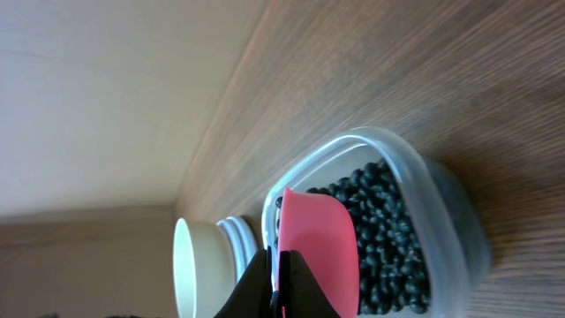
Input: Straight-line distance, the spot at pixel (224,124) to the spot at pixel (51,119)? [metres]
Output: 0.338
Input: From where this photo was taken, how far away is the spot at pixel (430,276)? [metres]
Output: 0.115
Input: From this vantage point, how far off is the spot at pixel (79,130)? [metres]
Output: 0.609
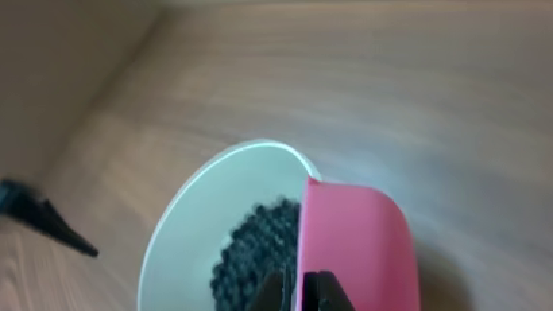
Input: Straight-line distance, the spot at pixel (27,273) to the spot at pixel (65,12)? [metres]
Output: 0.501
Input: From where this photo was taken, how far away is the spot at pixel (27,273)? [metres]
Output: 0.720
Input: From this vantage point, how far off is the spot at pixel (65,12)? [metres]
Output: 0.883
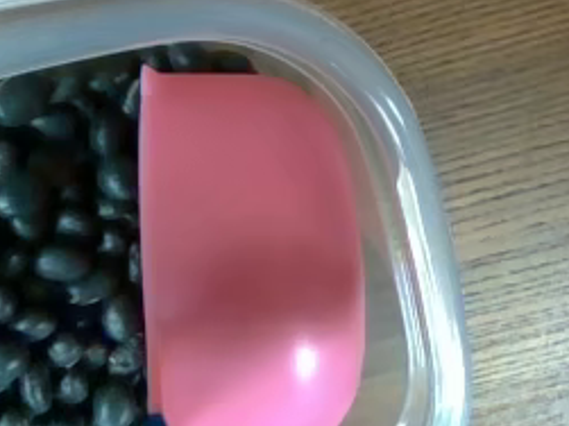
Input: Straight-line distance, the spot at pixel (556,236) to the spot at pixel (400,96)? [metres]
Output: 0.116
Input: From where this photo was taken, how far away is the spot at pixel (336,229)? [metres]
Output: 0.126
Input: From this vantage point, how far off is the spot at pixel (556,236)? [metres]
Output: 0.218
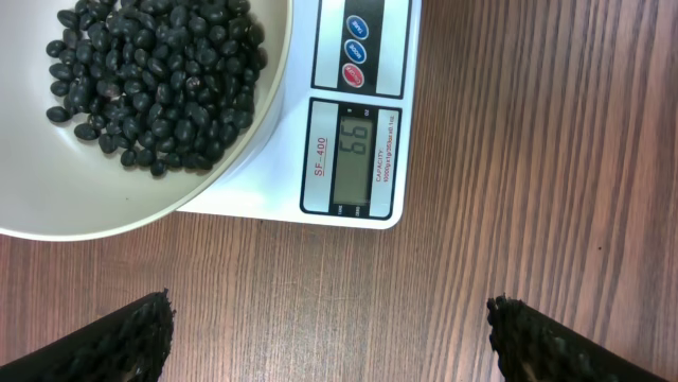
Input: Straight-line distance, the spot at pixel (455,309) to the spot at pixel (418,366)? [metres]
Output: 0.044
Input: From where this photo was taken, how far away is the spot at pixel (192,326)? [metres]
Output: 0.225
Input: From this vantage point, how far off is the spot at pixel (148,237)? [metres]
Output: 0.225
